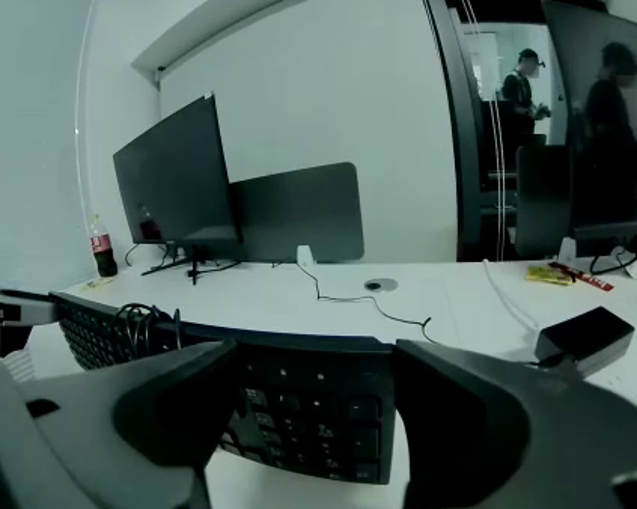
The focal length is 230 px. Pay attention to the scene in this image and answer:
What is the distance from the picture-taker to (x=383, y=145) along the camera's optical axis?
641 millimetres

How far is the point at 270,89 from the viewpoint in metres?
0.70

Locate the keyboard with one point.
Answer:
(297,420)

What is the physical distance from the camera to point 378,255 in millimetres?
751

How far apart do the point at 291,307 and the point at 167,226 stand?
1.702 ft

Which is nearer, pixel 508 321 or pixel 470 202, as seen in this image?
pixel 508 321

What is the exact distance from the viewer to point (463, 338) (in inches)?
10.33

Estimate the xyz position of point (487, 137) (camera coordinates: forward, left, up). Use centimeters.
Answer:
(60.6, -56.8, 38.0)

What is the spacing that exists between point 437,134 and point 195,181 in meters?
0.69

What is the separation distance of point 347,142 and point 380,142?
106mm

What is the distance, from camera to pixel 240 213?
2.122 ft

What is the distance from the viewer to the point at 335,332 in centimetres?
32.6

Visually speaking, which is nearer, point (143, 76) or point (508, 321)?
point (508, 321)

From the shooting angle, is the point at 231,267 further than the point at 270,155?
No

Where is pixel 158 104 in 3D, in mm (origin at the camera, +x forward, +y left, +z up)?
(950, 886, 814)

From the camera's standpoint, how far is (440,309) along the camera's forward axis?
33.6 centimetres

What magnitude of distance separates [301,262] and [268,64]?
29.20 inches

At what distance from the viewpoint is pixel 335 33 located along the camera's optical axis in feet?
1.86
